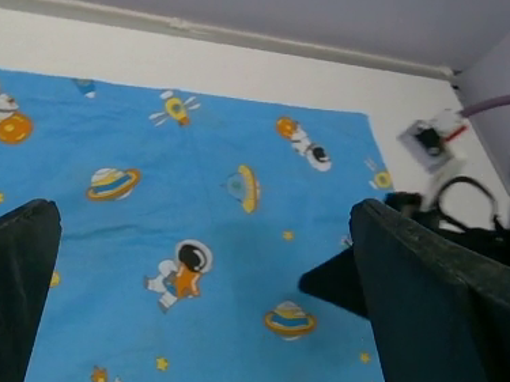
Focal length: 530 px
Query: How much more forward travel do the fingers need to be level with the cloth at <184, 352>, in meters?
Result: 0.062 m
Query: Right or left: which way to slide the gripper toward the cloth at <184, 352>?
Result: left
